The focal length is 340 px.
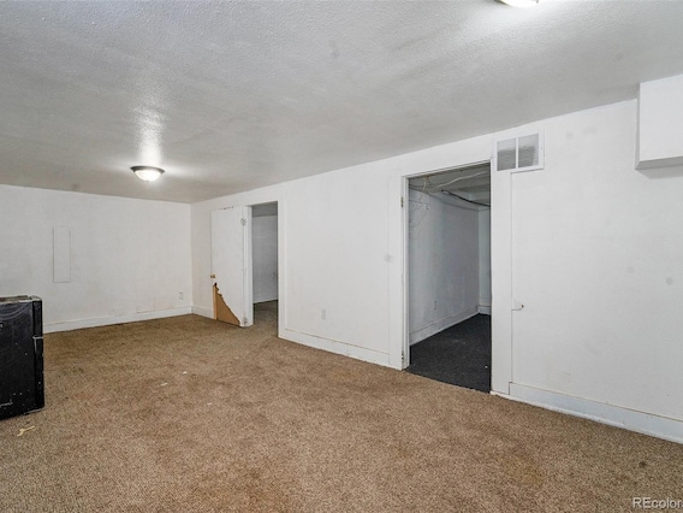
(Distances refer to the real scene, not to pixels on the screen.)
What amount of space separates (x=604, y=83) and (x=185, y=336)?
214 inches

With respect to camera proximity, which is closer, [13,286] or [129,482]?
[129,482]

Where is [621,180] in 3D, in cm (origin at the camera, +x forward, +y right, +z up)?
(254, 202, 55)

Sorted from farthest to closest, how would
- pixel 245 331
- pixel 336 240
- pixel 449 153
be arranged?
pixel 245 331 → pixel 336 240 → pixel 449 153

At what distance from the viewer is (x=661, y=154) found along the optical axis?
2.23m

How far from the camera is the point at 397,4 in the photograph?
1.44 m

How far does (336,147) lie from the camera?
3396 millimetres

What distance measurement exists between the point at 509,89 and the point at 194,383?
3589 mm

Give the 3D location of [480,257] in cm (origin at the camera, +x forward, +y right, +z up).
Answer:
(726, 291, -1)

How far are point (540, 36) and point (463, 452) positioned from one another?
93.6 inches

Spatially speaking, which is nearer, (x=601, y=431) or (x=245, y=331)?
(x=601, y=431)

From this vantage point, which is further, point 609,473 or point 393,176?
point 393,176

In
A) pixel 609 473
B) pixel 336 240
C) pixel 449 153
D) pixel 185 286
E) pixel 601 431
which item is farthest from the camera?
pixel 185 286

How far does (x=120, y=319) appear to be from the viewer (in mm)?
5877

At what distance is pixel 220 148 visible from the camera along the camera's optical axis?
11.0 feet

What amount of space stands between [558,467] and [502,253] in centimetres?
164

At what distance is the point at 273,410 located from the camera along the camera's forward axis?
271 centimetres

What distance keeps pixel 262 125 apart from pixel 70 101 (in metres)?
1.33

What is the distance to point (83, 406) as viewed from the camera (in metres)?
2.71

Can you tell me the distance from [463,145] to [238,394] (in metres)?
3.13

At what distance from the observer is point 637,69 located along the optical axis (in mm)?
2062

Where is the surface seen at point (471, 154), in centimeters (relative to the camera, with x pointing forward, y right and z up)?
(323, 122, 96)

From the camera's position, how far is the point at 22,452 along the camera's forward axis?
6.81 ft
